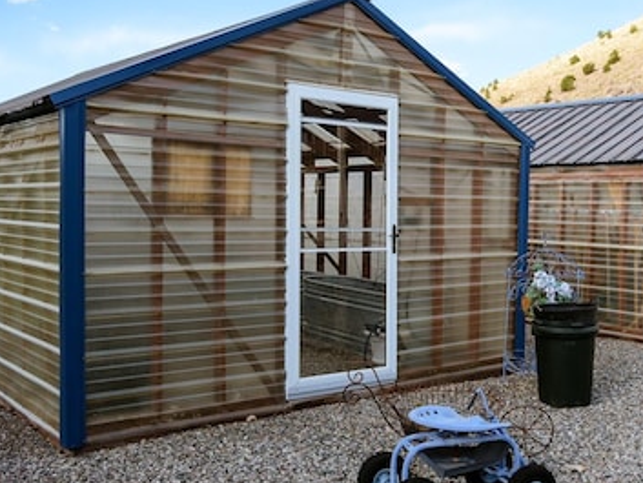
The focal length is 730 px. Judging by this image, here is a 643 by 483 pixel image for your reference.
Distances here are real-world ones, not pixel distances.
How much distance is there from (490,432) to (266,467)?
156 cm

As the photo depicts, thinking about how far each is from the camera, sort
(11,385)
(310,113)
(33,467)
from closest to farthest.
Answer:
(33,467), (11,385), (310,113)

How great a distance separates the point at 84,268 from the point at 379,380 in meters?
2.77

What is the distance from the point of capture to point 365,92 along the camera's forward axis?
6.42 metres

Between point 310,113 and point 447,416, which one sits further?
point 310,113

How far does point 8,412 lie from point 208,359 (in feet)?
6.31

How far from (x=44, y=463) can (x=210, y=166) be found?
2.31 metres

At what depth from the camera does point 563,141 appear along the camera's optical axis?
34.8 feet

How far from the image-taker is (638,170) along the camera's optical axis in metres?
9.11

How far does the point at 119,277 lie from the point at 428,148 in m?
3.06

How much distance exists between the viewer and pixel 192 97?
5531mm

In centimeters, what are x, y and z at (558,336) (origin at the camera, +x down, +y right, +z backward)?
(83, 206, -622)

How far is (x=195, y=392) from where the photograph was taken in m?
5.60

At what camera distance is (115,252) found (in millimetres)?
5252

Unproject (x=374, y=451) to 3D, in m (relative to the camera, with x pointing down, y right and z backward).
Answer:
(1.47, 0.38, -5.15)

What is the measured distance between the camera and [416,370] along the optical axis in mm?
6839

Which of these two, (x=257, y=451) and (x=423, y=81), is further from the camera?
(x=423, y=81)

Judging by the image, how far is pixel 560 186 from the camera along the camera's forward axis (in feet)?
32.9

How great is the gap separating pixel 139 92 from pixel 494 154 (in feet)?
11.8

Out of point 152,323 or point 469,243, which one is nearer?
point 152,323

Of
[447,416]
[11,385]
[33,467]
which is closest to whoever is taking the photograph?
[447,416]

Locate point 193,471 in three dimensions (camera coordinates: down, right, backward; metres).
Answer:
(1.48, -0.81, -4.85)

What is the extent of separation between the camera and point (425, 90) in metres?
6.78
